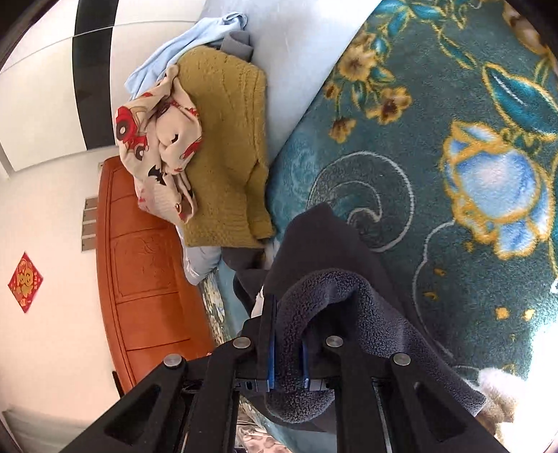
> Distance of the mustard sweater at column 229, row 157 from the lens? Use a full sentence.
The z-distance from the camera to the mustard sweater at column 229, row 157 is 270 millimetres.
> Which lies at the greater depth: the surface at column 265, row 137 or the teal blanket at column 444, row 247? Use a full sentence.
Of the surface at column 265, row 137 and the teal blanket at column 444, row 247, the camera is farther from the surface at column 265, row 137.
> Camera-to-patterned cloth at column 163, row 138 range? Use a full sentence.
The range from the camera to the patterned cloth at column 163, row 138 is 231 millimetres.
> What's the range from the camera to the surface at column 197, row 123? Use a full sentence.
In camera coordinates, the surface at column 197, row 123 has a depth of 234 millimetres.
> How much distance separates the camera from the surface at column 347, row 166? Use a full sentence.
The photo places the surface at column 347, row 166 at a depth of 187 millimetres.
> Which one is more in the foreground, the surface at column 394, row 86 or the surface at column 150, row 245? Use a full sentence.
Of the surface at column 394, row 86 and the surface at column 150, row 245, nearest the camera position is the surface at column 394, row 86.
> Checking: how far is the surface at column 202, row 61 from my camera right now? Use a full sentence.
Judging by eye, the surface at column 202, row 61 is 200 millimetres from the camera.
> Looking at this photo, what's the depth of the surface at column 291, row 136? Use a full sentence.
The range from the camera to the surface at column 291, row 136 is 254 millimetres.
